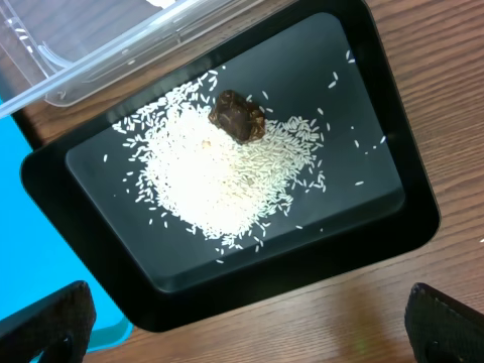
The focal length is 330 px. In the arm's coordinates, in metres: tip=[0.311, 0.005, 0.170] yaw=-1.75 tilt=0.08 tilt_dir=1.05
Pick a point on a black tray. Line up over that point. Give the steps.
Black tray: pixel (160, 275)
Spot straight below the gripper: (266, 137)
Error right in the image ≈ -0.100 m
Error up in the image ≈ -0.143 m
Image right, in the arm's axes = (cos(yaw), sin(yaw)) = (cos(-1.75), sin(-1.75)) = (-0.178, -0.984)
Image up, in the arm's axes = (-sin(yaw), cos(yaw)) = (0.984, -0.178)
Move = error right * image right + error up * image up = -0.100 * (-0.178, -0.984) + (-0.143) * (0.984, -0.178) = (-0.123, 0.124) m
New position = tip + move = (0.311, 0.005) + (-0.123, 0.124) = (0.188, 0.129) m
Distance to move = sqrt((-0.123)^2 + 0.124^2) = 0.175 m
Lined up already (within 0.02 m)? 0.175 >= 0.02, so no
